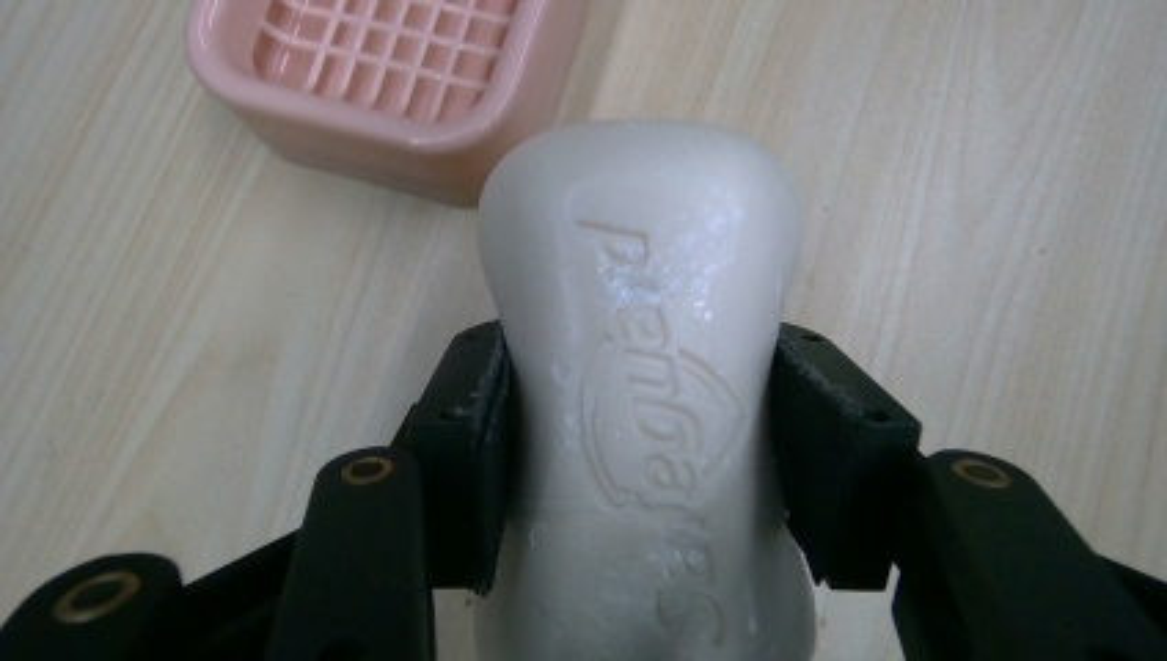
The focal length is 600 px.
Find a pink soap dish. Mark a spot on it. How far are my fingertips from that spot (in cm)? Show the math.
Where the fingertips would meet: at (634, 370), depth ≈ 11.4 cm
Pink soap dish: at (392, 89), depth ≈ 15.8 cm
Forward = object depth - fingertip depth = 15.8 - 11.4 = 4.4 cm
Right of the fingertips ≈ -6.0 cm
Down from the fingertips ≈ -7.2 cm
Straight-line distance = sqrt(forward^2 + right^2 + down^2) = sqrt(4.4^2 + (-6.0)^2 + (-7.2)^2) = 10.4 cm
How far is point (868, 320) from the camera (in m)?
0.160
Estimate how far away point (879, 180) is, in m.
0.165
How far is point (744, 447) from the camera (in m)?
0.073
